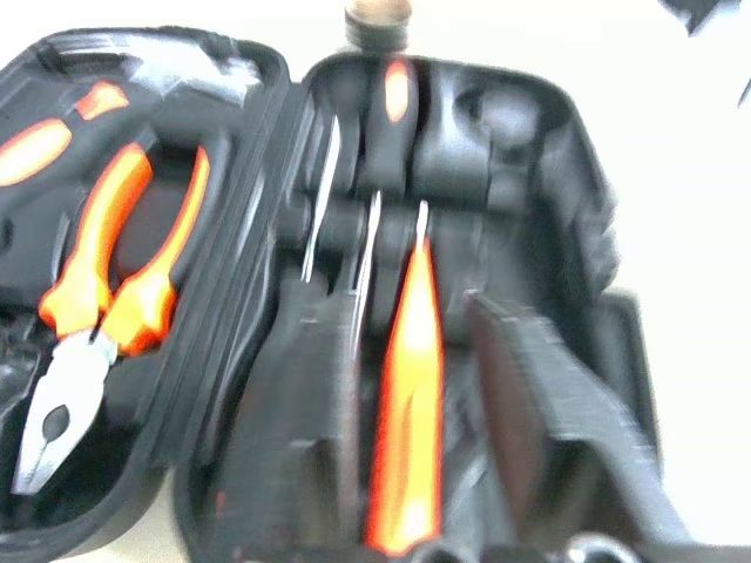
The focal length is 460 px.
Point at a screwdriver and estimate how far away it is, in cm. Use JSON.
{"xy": [405, 480], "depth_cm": 12.6}
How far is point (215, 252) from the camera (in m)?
0.16
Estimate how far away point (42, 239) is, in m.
0.16
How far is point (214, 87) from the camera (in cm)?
21.5
